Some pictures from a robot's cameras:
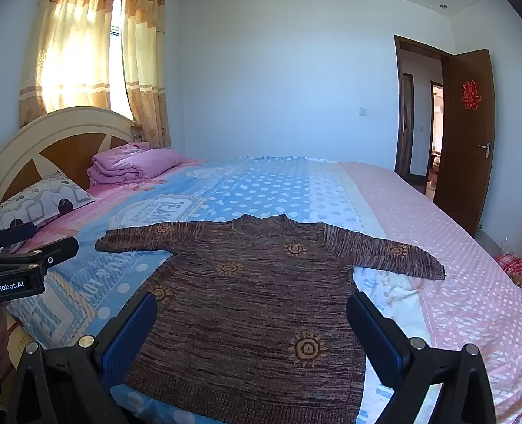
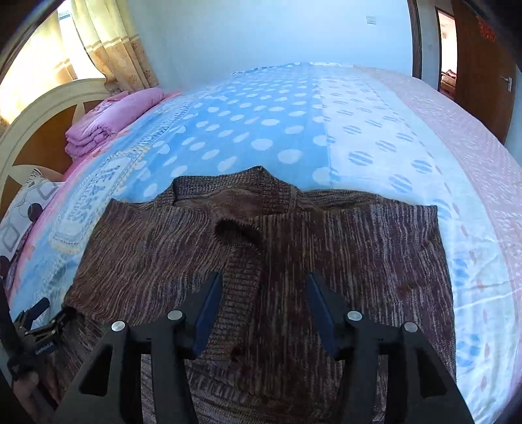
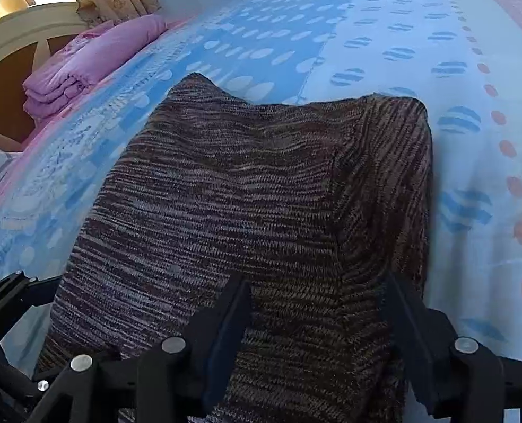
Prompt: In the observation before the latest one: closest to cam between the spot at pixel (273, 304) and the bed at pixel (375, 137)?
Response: The spot at pixel (273, 304)

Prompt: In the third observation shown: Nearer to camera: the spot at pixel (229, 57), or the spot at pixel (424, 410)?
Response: The spot at pixel (424, 410)

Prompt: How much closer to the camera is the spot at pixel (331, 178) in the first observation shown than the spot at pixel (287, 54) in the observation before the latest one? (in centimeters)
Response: 26.4 cm

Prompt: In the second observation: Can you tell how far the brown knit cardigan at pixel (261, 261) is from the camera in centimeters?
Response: 14.8 cm

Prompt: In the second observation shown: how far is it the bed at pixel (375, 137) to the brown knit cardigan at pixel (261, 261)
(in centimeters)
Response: 24.4 cm

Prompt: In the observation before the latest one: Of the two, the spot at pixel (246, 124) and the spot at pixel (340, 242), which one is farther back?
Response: The spot at pixel (246, 124)

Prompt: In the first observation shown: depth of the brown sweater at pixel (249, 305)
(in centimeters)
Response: 34.5 cm

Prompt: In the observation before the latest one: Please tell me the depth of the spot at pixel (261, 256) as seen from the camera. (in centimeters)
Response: 15.0 cm

